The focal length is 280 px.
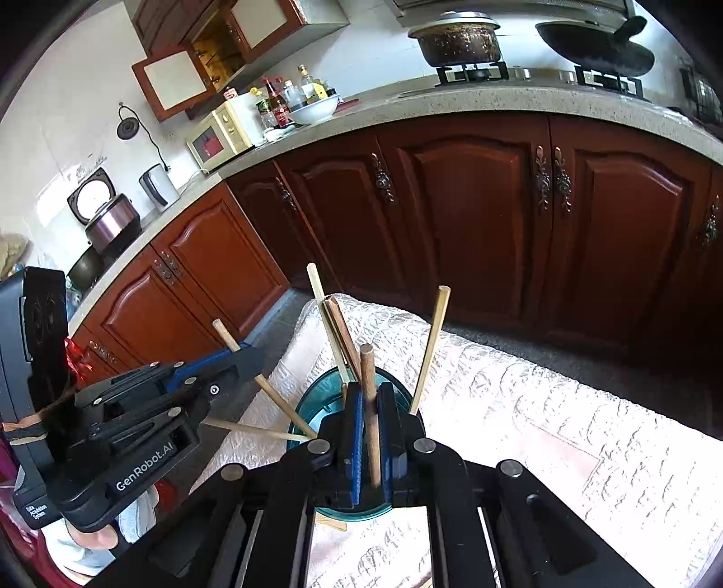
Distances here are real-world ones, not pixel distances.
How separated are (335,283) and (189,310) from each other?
0.655 meters

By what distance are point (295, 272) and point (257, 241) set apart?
239 mm

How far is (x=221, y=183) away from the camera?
0.977m

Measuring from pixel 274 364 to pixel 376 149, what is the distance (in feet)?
3.250

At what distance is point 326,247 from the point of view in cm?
102.4

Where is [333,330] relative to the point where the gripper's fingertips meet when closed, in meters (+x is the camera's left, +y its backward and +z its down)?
(0.024, -0.077, -0.030)

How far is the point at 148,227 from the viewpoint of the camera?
2.637 ft

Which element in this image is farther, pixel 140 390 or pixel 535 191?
pixel 535 191

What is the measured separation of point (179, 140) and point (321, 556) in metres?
1.894

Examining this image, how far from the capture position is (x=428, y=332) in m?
0.328

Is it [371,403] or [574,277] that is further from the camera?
[574,277]

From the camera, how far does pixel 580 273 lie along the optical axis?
0.522m

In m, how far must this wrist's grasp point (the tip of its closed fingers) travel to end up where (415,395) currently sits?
0.054

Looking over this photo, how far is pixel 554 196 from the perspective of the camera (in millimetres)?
436

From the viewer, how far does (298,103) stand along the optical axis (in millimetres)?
852

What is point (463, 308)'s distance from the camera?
34.78 inches

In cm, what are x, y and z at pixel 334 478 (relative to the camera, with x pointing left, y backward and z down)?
(0.8, -7.0, 4.4)

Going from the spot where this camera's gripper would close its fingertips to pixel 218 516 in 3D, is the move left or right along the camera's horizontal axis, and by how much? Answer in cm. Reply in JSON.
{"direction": "left", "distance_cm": 3.7}

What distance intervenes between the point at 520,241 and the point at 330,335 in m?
0.580

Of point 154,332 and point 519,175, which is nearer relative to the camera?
point 519,175

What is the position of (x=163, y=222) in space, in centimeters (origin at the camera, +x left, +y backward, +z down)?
(77.9, -82.7, -38.5)

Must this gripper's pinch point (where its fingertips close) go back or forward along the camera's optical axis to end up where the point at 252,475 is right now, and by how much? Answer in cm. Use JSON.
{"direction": "back", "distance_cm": 6.0}

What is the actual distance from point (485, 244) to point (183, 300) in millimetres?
1125

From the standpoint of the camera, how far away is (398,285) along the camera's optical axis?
97.1 centimetres

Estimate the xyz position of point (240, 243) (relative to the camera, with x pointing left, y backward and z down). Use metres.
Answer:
(0.562, -1.145, -0.355)

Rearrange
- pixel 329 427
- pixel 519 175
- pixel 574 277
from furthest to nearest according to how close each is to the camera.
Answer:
pixel 574 277 > pixel 519 175 > pixel 329 427

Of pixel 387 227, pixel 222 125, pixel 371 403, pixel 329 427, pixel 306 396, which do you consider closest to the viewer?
pixel 329 427
